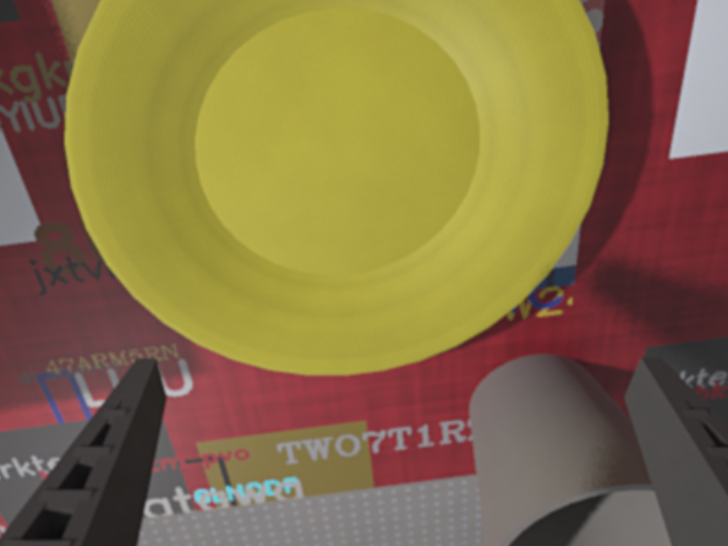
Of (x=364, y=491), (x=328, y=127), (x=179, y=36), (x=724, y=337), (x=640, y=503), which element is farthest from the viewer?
(x=364, y=491)

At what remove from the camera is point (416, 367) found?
0.979ft

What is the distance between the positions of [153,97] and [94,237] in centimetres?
5.4

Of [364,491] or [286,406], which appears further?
[364,491]

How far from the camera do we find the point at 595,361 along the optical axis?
0.308 metres

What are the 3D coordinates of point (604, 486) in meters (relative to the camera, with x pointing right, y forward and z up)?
(0.082, 0.227, -0.072)

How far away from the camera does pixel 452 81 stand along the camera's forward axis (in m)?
0.222

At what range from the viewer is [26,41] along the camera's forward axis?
7.98 inches

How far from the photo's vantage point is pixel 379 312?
0.867 ft

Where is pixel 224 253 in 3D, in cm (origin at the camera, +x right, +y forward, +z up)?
(-5.3, 24.6, 0.7)

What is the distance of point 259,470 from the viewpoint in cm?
32.6

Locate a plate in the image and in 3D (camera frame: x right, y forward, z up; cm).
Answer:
(335,130), at (-1.0, 22.7, 5.0)

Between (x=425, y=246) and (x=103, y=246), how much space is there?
12.0 cm

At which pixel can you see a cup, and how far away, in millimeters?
[556, 462], 242 millimeters

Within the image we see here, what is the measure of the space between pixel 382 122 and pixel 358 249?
0.172 feet

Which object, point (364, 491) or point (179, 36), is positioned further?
point (364, 491)

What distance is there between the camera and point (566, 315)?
29.0 centimetres

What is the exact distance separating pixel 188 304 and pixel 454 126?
11.9cm

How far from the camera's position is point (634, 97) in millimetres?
237
